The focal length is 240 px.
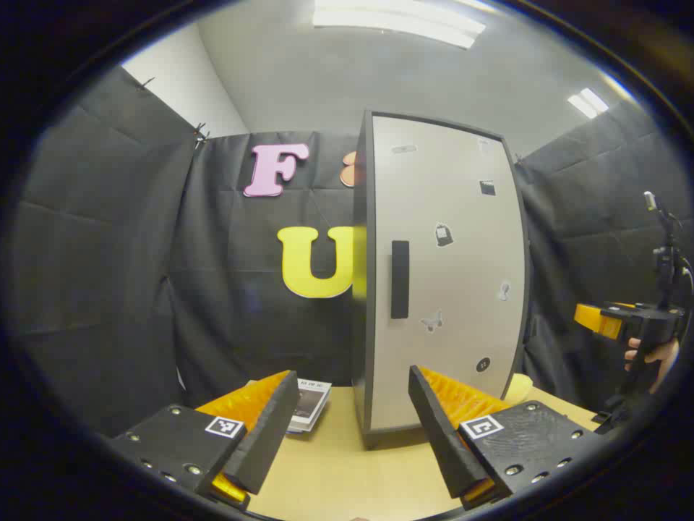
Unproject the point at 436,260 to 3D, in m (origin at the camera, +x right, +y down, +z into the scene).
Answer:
(0.189, 0.000, 0.463)

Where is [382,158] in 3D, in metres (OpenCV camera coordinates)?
(0.077, -0.260, 0.471)

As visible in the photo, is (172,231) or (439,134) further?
(172,231)

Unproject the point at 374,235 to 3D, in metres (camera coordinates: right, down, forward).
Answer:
(0.054, -0.057, 0.460)

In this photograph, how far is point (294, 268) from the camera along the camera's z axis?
0.985 metres

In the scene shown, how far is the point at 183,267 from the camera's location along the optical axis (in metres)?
0.934

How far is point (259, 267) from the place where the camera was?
3.220 ft

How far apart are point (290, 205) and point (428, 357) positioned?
0.909 metres

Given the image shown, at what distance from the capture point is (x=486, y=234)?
466 millimetres

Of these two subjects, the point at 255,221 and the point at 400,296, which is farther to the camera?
the point at 255,221

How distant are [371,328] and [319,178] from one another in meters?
0.885

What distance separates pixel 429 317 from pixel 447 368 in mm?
167

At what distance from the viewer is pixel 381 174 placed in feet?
1.535

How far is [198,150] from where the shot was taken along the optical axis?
103.5cm

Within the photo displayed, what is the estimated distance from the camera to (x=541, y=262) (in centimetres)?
76.0

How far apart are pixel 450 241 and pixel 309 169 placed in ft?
2.857

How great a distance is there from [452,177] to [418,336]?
0.420 meters

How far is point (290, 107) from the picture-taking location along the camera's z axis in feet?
6.866

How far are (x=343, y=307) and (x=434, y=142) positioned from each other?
30.58 inches

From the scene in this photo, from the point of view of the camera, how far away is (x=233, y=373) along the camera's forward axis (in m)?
0.903

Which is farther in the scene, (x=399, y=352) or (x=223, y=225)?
(x=223, y=225)
